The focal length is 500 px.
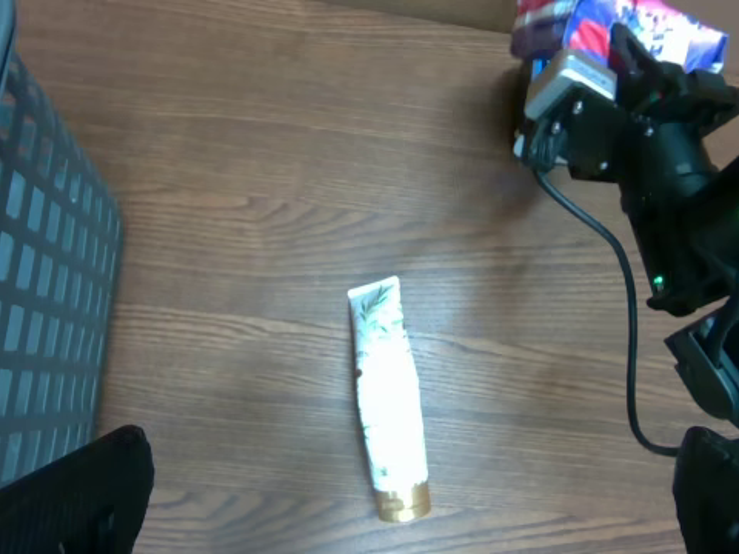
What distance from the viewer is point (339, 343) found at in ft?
1.638

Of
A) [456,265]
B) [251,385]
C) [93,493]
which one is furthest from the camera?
[456,265]

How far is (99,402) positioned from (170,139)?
269 mm

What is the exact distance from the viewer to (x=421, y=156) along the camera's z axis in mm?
551

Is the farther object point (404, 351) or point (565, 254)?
point (565, 254)

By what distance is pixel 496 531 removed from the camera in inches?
18.42

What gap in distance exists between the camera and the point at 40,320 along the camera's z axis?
338 mm

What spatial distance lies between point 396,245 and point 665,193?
280 millimetres

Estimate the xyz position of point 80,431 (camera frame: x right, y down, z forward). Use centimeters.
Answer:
(-23.5, 12.6, 42.3)

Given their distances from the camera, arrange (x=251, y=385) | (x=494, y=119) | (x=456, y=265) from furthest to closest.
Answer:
1. (x=494, y=119)
2. (x=456, y=265)
3. (x=251, y=385)

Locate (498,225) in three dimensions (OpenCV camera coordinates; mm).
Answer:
(141, -56, 538)

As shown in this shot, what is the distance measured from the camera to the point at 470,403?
493mm

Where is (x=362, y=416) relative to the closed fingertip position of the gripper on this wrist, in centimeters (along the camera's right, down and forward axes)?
(-1.2, 9.0, 35.0)

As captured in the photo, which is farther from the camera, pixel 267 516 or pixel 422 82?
pixel 422 82

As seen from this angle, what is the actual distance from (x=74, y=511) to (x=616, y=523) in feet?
1.750

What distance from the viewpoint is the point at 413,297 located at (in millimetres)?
514

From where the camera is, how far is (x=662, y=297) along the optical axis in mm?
299

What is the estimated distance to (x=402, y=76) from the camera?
0.572 metres

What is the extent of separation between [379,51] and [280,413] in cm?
41.3

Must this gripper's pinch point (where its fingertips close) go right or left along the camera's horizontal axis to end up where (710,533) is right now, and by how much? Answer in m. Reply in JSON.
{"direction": "right", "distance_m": 0.048}

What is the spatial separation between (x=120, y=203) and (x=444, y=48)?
0.396 metres

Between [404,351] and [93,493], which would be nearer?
[93,493]

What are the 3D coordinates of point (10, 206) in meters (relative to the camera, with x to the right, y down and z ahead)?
(-0.201, -0.039, 0.294)

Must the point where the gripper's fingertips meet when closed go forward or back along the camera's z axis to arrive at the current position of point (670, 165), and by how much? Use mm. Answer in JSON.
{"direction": "forward", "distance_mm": 200}

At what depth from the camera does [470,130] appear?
56.2 cm

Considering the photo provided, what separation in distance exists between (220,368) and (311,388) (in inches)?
3.47

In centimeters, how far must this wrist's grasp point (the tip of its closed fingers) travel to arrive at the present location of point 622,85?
31.0
